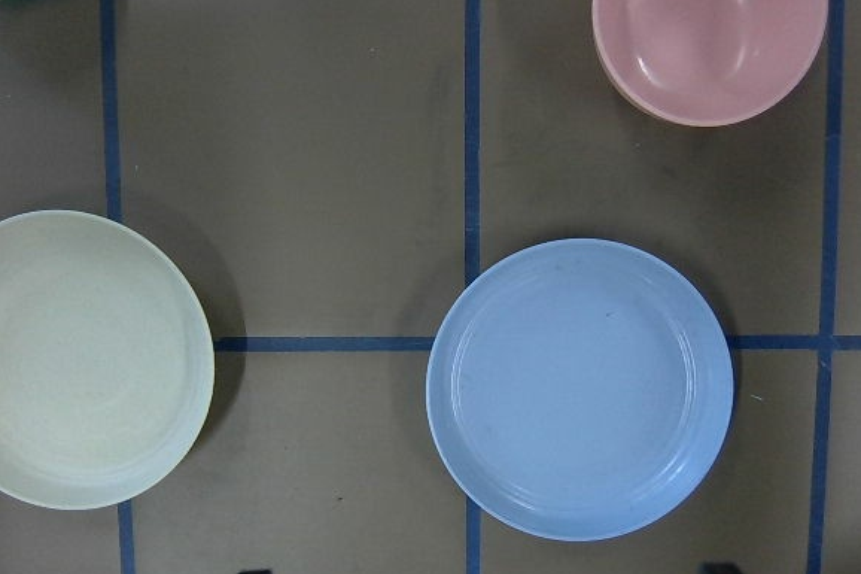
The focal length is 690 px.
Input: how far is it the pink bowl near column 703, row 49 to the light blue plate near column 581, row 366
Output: 22.4 centimetres
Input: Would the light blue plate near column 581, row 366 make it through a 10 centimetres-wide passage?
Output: no
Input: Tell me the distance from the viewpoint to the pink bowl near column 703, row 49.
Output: 45.6 centimetres
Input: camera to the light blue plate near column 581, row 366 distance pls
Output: 47.6 centimetres
